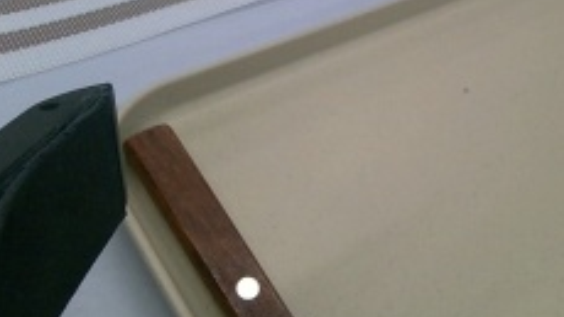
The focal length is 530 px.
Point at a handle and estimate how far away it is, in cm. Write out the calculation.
Position in the image: (229, 251)
Opposite edges: (203, 282), (251, 251)
Size in the image = sqrt((251 - 203)^2 + (282 - 251)^2) = 57 px
Real size: about 1.5 cm
Depth = focal length * real size / size in the image = 530 * 1.5 / 57 = 13.9 cm
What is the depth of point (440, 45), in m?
0.247
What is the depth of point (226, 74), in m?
0.199
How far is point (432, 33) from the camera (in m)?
0.252
